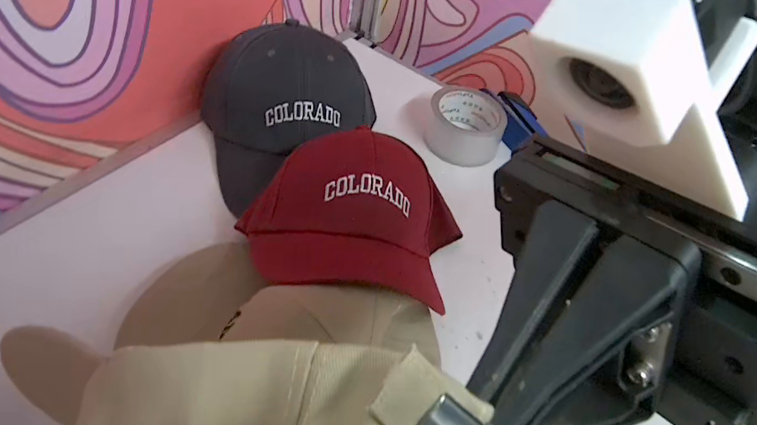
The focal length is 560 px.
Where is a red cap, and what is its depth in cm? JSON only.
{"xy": [348, 218], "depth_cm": 47.1}
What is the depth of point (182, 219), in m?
0.535
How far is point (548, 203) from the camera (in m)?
0.188
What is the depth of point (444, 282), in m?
0.546
